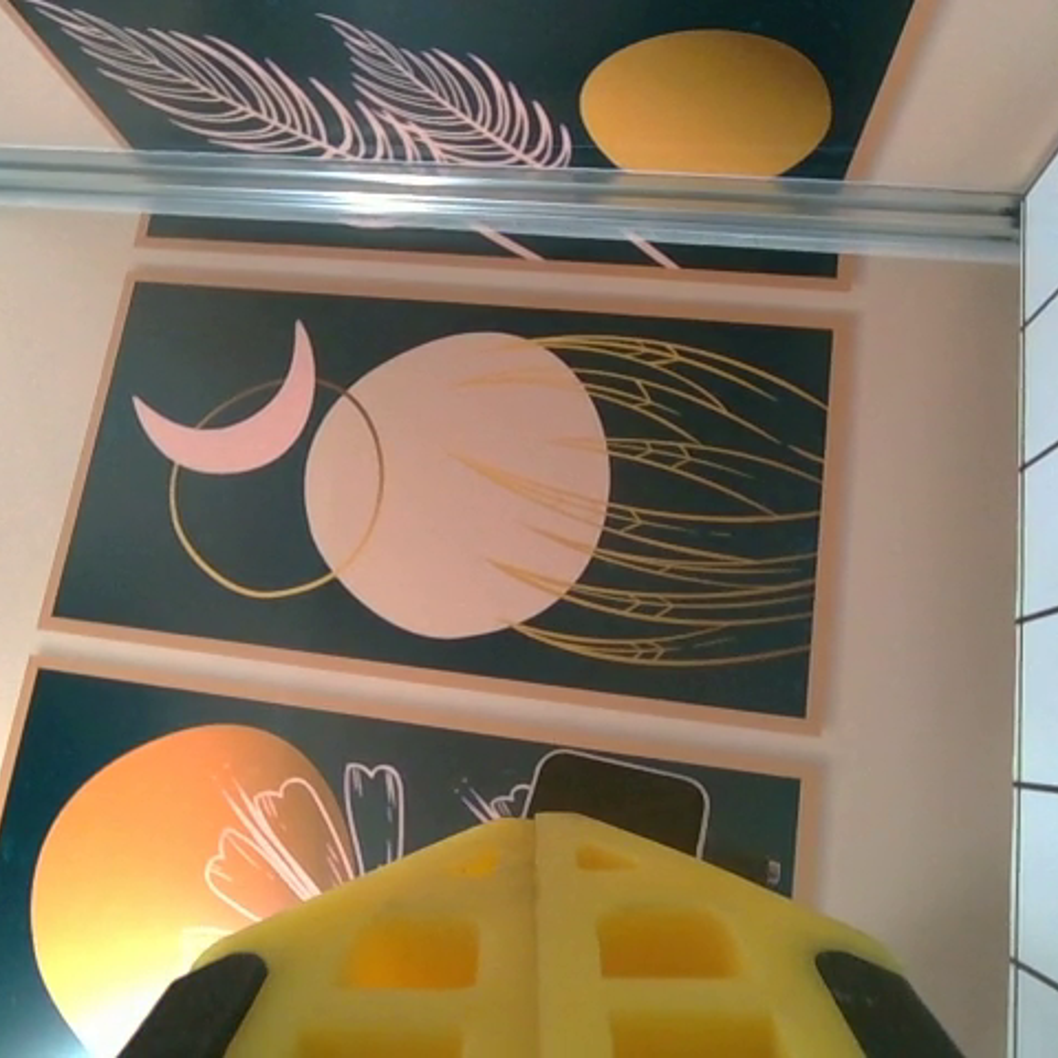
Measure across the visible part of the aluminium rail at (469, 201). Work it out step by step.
True span ≈ 5.1 cm
Edge pixels: (468, 233), (471, 169)
Span in the image = √((471 - 468)² + (233 - 169)²) = 64 px
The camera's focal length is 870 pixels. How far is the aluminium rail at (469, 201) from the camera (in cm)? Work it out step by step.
Depth = focal length · true span / span in the image = 870 · 5.1 / 64 = 69.3 cm
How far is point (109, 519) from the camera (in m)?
0.735
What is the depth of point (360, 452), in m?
0.721
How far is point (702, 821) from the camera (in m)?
0.205
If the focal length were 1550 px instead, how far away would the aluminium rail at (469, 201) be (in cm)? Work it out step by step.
Depth = focal length · true span / span in the image = 1550 · 5.1 / 64 = 123.5 cm
